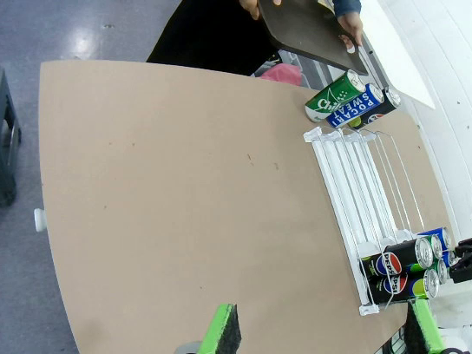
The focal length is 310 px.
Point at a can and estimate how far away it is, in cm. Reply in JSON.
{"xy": [348, 86], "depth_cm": 54.9}
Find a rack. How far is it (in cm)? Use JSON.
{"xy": [361, 184], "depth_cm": 69.2}
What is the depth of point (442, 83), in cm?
172.5
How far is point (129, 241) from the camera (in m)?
0.348
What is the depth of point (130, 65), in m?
0.404
